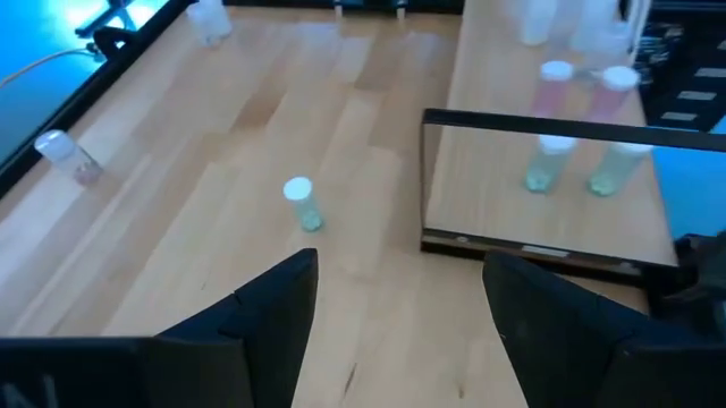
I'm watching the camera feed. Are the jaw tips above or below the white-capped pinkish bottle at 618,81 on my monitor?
Below.

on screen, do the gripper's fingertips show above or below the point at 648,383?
Above.

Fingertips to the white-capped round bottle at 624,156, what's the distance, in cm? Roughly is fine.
27 centimetres.

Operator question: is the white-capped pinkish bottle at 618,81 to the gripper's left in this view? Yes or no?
No.

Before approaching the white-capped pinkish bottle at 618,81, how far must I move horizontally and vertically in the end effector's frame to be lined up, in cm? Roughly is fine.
21 centimetres right, 5 centimetres up.

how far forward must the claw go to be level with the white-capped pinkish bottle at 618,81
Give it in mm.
240 millimetres.

